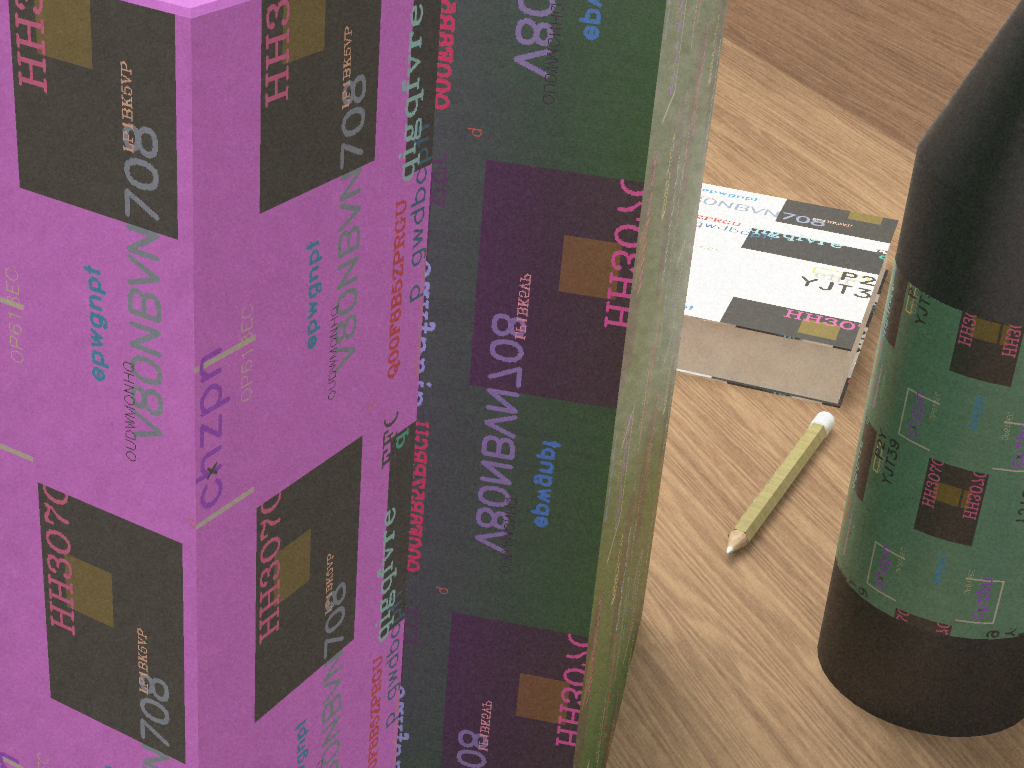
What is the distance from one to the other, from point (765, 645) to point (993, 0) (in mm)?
5071

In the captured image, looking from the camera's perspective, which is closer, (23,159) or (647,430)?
(23,159)

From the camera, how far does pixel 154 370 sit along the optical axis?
20.6cm

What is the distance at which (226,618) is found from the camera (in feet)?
0.739

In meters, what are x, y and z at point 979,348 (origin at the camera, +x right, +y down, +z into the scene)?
(0.138, -0.010, 0.497)

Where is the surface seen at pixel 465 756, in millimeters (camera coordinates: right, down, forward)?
(-11, 86, 391)

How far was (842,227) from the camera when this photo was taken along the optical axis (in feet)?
2.876

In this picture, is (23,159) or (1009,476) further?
(1009,476)

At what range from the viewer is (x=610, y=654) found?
457 millimetres

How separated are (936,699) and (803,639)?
2.41 inches

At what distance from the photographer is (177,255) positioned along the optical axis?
19.6cm

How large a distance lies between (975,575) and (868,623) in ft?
0.141

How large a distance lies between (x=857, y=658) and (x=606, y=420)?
254 mm

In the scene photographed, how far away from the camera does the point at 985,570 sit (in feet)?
1.731

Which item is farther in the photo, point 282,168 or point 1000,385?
point 1000,385

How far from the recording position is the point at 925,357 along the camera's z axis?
0.510 meters

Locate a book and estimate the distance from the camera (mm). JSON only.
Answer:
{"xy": [781, 293], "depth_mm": 795}

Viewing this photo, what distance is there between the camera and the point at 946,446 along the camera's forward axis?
0.514 m
